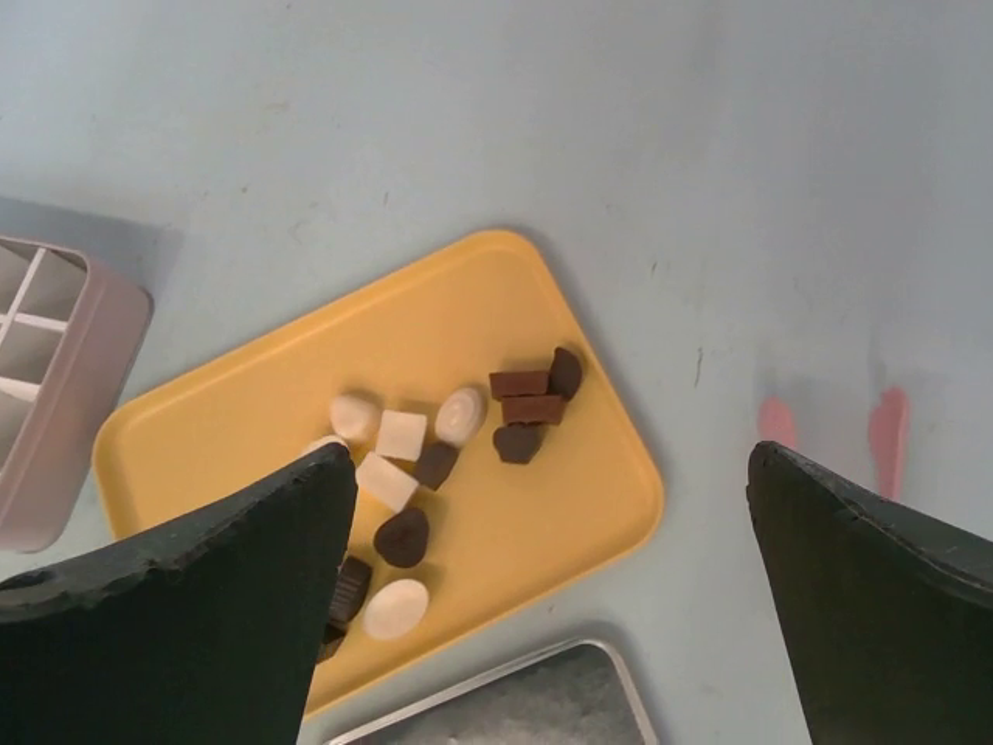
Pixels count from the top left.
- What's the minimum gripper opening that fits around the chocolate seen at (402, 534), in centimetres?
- 3.3cm.
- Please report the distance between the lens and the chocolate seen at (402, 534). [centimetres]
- 37.7cm.
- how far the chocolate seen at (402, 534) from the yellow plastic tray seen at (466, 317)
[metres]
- 0.141m.
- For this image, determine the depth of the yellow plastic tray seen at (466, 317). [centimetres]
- 43.0cm.
